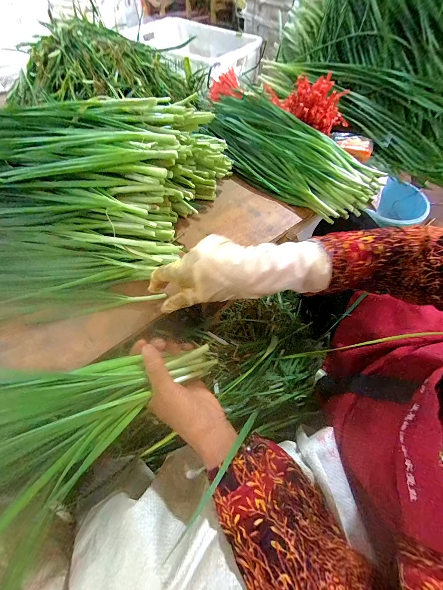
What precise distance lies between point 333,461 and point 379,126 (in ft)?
2.024

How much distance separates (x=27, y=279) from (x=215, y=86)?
65.7cm

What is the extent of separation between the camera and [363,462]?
0.288m

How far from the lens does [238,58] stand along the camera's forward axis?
1212 mm

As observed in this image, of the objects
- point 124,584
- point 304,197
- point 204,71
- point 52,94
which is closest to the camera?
point 124,584

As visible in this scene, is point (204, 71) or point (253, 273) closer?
point (253, 273)

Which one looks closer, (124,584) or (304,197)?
(124,584)

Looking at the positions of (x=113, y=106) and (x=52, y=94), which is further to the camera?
(x=52, y=94)

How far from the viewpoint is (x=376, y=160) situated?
490mm

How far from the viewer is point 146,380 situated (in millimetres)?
250

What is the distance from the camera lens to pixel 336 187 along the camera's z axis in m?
0.399

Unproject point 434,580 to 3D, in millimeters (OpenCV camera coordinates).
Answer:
(150, 201, 167)

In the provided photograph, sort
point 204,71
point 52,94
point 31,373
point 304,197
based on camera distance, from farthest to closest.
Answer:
1. point 204,71
2. point 52,94
3. point 304,197
4. point 31,373

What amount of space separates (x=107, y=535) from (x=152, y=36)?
2.337 metres

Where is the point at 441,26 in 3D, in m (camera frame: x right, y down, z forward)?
(0.452, -0.552, 0.488)

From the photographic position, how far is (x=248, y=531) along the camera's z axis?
20.8 cm

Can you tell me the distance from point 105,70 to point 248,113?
532mm

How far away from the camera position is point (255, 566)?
0.205 m

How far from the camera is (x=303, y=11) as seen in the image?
1.951 feet

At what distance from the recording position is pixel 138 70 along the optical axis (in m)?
0.771

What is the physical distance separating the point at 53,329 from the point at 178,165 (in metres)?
0.272

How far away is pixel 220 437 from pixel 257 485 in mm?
54

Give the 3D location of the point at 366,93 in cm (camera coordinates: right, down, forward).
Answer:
(30.7, -42.8, 50.3)
